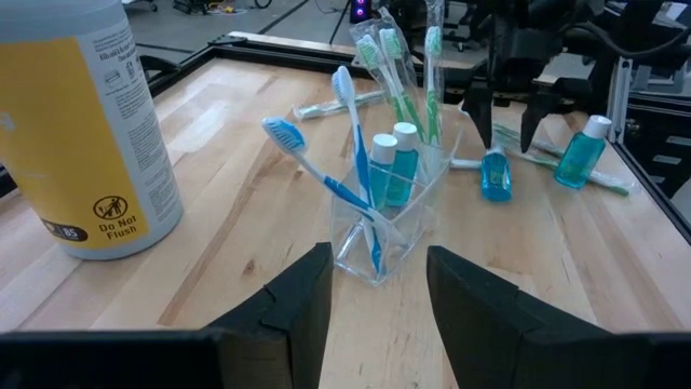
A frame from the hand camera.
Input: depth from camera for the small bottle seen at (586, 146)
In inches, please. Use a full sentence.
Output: The small bottle seen at (586, 146) is at a depth of 16.3 in.
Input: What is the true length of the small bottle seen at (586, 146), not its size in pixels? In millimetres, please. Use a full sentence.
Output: The longest measurement of the small bottle seen at (586, 146) is around 92 mm.
